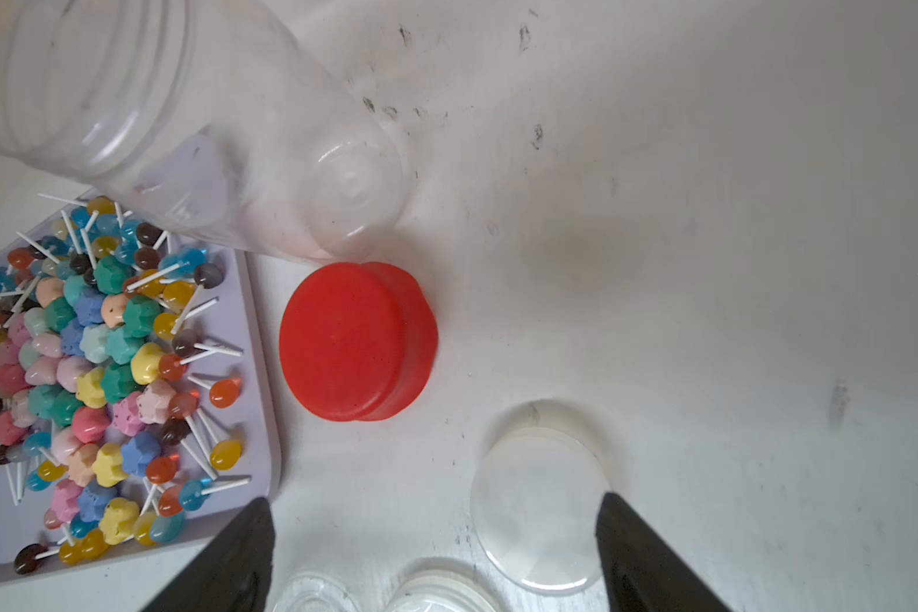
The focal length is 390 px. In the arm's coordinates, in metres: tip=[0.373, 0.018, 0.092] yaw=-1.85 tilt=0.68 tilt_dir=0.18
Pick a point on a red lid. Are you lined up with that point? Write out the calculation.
Red lid: pixel (352, 341)
Where the gripper would land, going straight down: (491, 448)
Offset right in the picture: about -0.052 m
Offset up in the picture: about 0.043 m
Picture right, in the arm's axes = (cos(yaw), sin(yaw)) = (cos(-1.85), sin(-1.85)) = (-0.276, -0.961)
Picture up, in the arm's axes = (-sin(yaw), cos(yaw)) = (0.961, -0.276)
Move = offset right * picture right + offset up * picture up = -0.052 * (-0.276, -0.961) + 0.043 * (0.961, -0.276) = (0.056, 0.038) m
Target = tip + move = (0.373, 0.018) + (0.056, 0.038) = (0.429, 0.056) m
Distance to move = sqrt(0.056^2 + 0.038^2) = 0.068 m
Lined up (within 0.02 m)? 0.068 >= 0.02, so no
